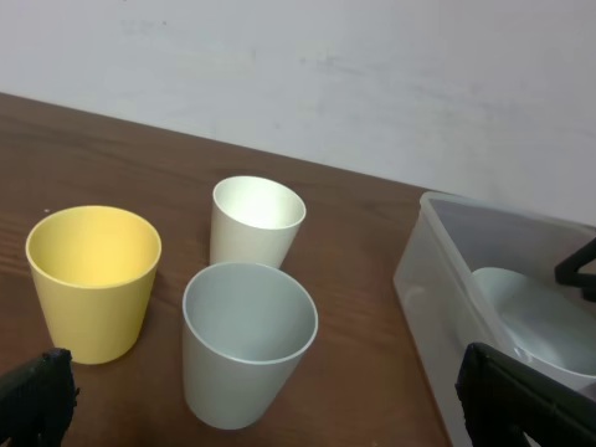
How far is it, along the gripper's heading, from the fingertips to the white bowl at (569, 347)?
About 189 mm
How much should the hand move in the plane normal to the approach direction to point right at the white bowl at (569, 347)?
265 mm to the right, 171 mm down
